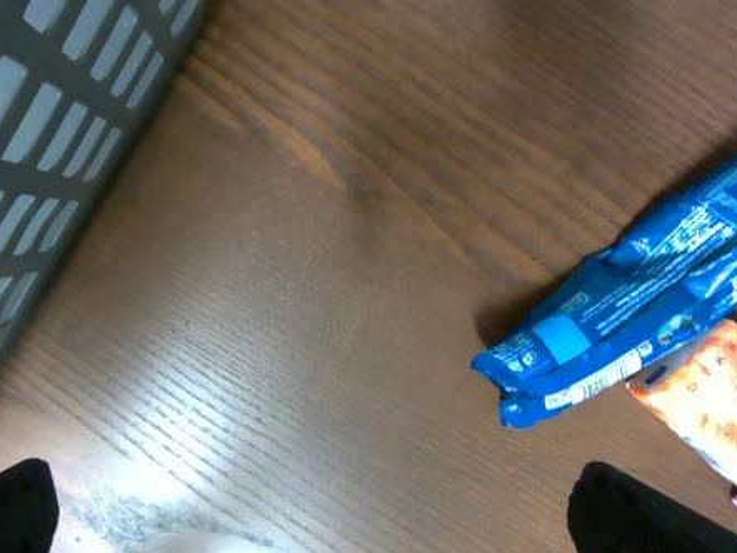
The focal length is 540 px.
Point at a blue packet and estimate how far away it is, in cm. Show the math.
Location: (647, 293)
Edges: (623, 237), (697, 334)
Size in the image = sqrt((697 - 623)^2 + (334 - 237)^2) = 122 px
Actual size: about 5.6 cm
Distance = focal length * actual size / size in the image = 540 * 5.6 / 122 = 24.8 cm
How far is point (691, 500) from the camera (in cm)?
28.4
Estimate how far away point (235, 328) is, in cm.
28.7
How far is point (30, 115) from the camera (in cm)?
16.4
